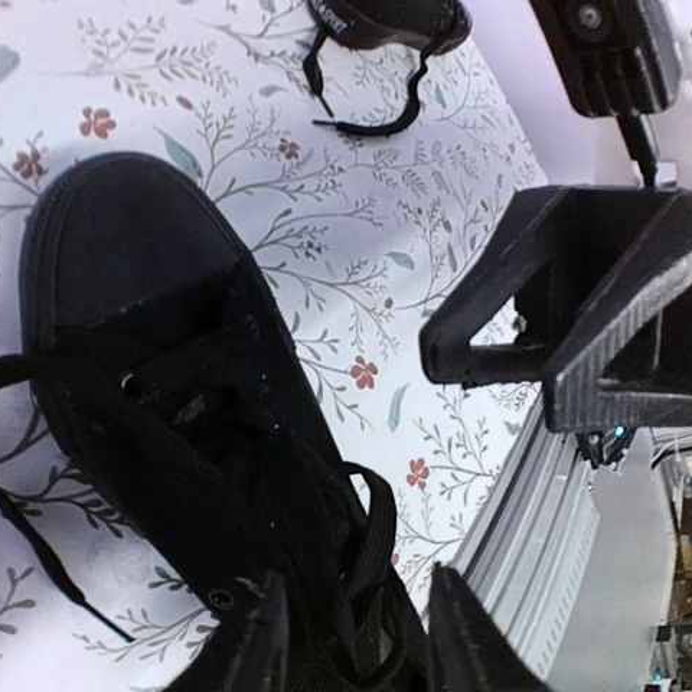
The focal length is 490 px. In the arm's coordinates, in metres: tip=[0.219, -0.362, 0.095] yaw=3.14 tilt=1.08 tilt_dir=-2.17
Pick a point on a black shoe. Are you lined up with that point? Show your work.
Black shoe: at (160, 364)
Where the gripper would land if lowered straight down: (241, 569)
Error right in the image ≈ -0.030 m
Error up in the image ≈ 0.052 m
Image right, in the arm's axes = (cos(yaw), sin(yaw)) = (cos(3.14), sin(3.14)) = (-1.000, 0.002)
Image up, in the arm's axes = (-sin(yaw), cos(yaw)) = (-0.002, -1.000)
Move = error right × image right + error up × image up = -0.030 × (-1.000, 0.002) + 0.052 × (-0.002, -1.000) = (0.030, -0.052) m
New position = tip + move = (0.219, -0.362) + (0.030, -0.052) = (0.249, -0.414) m
Length of the move = √(0.030² + (-0.052)²) = 0.060 m
Lined up (within 0.02 m)? 0.060 ≥ 0.02, so no
